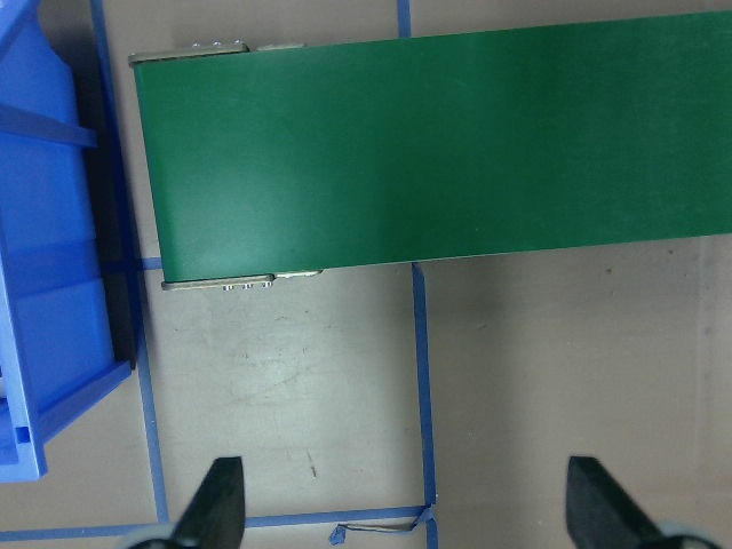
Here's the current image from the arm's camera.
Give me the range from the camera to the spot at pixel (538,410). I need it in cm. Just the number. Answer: 46.3
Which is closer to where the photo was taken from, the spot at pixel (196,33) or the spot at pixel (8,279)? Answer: spot at pixel (8,279)
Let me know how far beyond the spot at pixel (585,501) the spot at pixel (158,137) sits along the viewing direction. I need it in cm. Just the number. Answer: 22.8
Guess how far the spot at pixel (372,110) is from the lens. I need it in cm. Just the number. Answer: 36.0
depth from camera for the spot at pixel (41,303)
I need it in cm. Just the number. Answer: 35.2
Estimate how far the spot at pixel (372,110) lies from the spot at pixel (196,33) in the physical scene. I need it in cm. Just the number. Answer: 17.0
